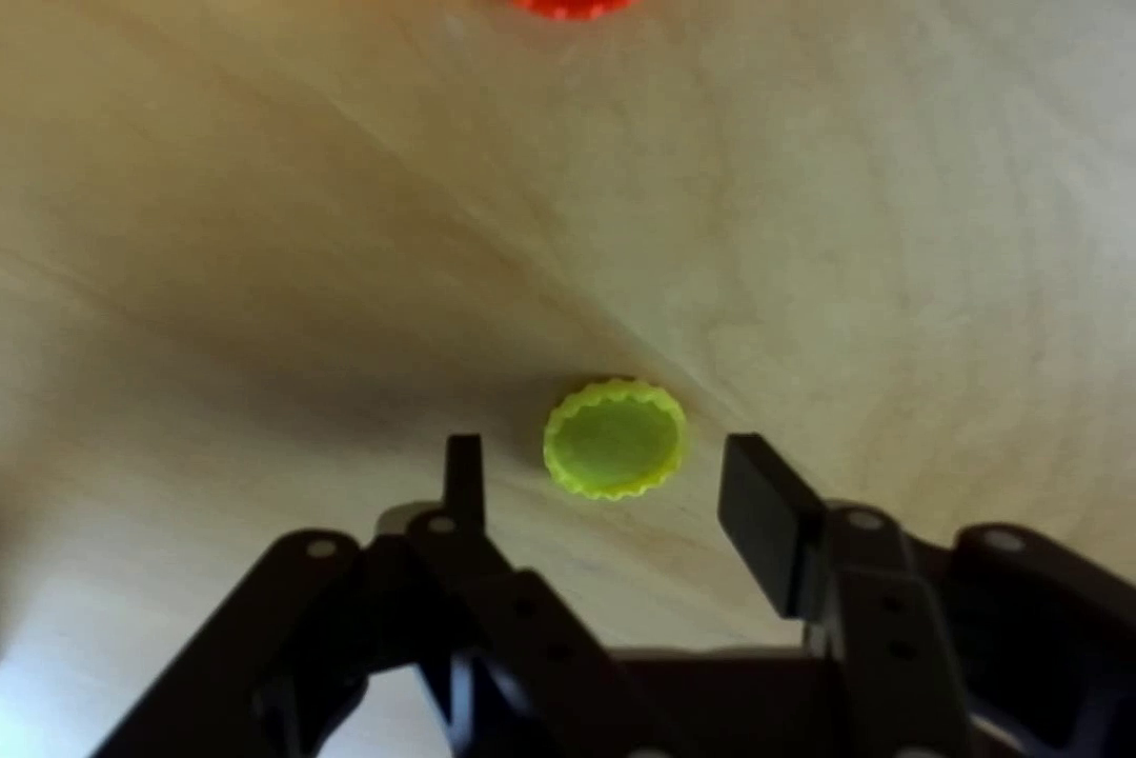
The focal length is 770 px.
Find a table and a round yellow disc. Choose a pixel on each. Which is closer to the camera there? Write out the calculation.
Table: at (893, 263), depth ≈ 14.8 cm
Round yellow disc: at (613, 440), depth ≈ 17.0 cm
Compare the depths: 14.8 < 17.0
Closer: table
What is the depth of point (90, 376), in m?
0.165
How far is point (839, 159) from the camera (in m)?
0.135
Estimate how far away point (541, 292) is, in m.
0.152
